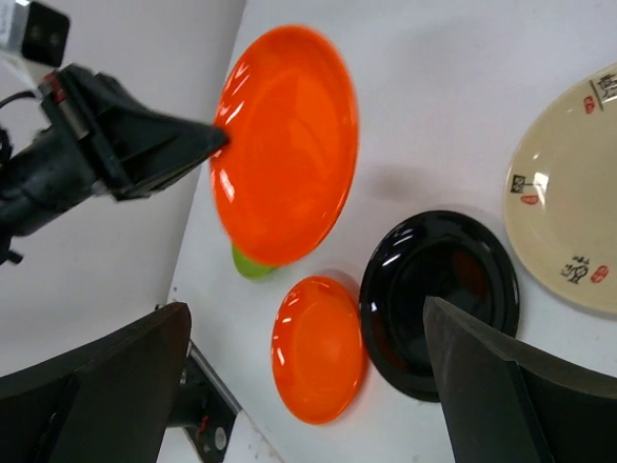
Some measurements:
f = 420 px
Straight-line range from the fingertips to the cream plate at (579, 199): 21.3 centimetres.
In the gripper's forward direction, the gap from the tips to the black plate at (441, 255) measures 13.3 centimetres.
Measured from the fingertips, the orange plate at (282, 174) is 14.6 centimetres away.
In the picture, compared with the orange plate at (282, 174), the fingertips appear lower.
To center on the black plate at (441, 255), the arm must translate right.
